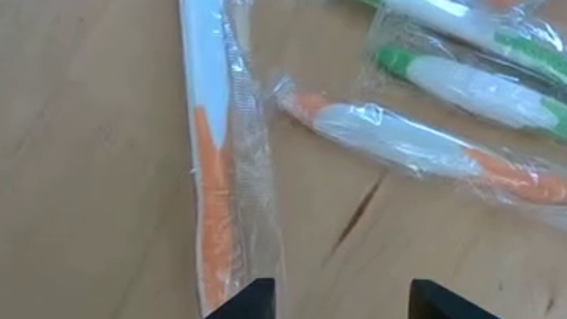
Looking at this photo, what's the depth of point (450, 285)? (Unit: centimeters) Tell me briefly.
The estimated depth of point (450, 285) from the camera is 17.6 cm.

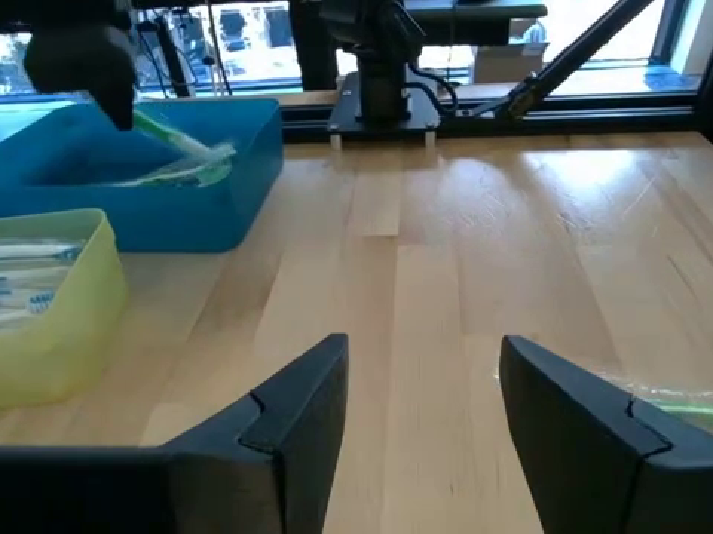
Looking at this photo, what's the depth of point (406, 318)? (Unit: centimeters) Tell me briefly.
The estimated depth of point (406, 318) from the camera is 33.3 cm.

